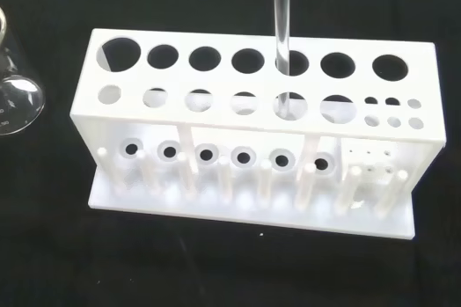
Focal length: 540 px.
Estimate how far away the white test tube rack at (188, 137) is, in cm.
38.1
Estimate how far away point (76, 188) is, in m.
0.41
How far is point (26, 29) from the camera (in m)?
0.50
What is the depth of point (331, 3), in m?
0.48
